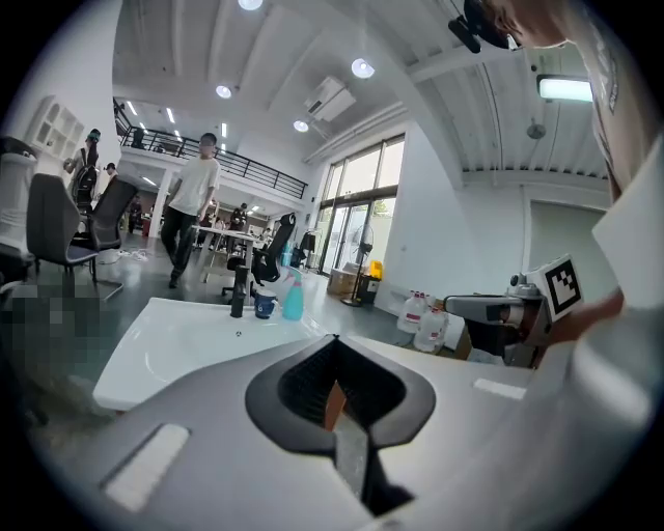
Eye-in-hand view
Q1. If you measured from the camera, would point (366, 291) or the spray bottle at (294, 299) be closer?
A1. The spray bottle at (294, 299).

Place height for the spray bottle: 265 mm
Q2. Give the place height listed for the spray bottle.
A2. The listed place height is 265 mm.

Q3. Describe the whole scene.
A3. A dark-tipped gripper points toward a white basin with a few containers at its far edge. Beyond it is a high-ceilinged room with office chairs, a standing fan, tall windows and a railed upper level. One person in a white top walks on the left, and another person is close by on the right near a device with a black-and-white square marker.

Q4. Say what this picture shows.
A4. A fisheye view from a gripper shows a white sink basin in a large, bright workspace with people, office chairs and tall windows.

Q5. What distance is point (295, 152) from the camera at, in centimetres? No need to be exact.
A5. 577 centimeters.

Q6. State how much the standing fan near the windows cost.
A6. Can't tell from the photo.

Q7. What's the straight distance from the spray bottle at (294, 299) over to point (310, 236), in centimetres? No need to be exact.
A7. 495 centimeters.

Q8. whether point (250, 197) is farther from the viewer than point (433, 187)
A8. Yes.

